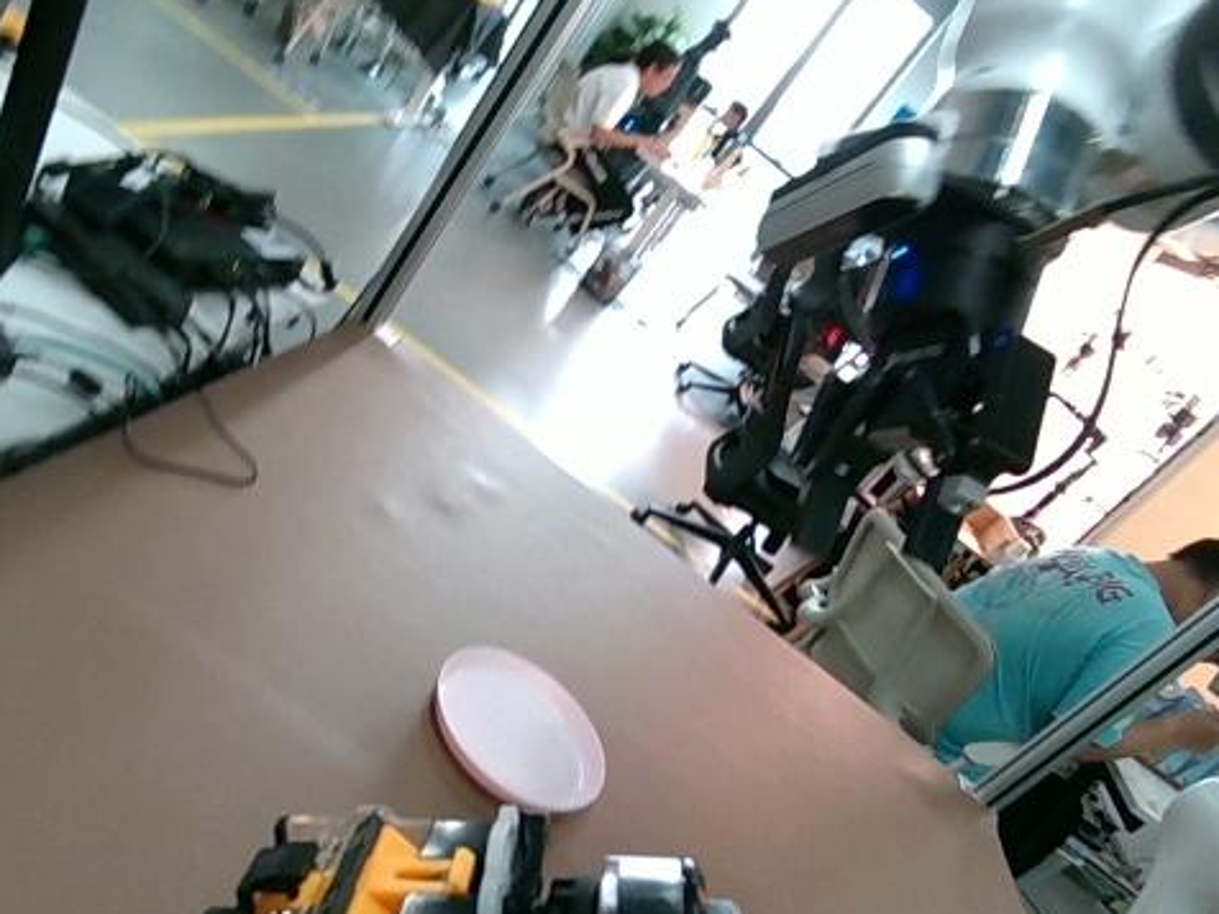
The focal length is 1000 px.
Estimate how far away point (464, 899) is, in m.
0.130
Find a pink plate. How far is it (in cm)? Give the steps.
Pixel: (508, 718)
Endpoints: (447, 661), (588, 802)
Size in pixels = sqrt((588 - 447)^2 + (802 - 661)^2) = 199 px
Real size: about 18.4 cm
Depth = focal length * real size / size in pixels = 1000 * 18.4 / 199 = 92.5 cm
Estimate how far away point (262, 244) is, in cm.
130.8
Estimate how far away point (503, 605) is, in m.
1.110
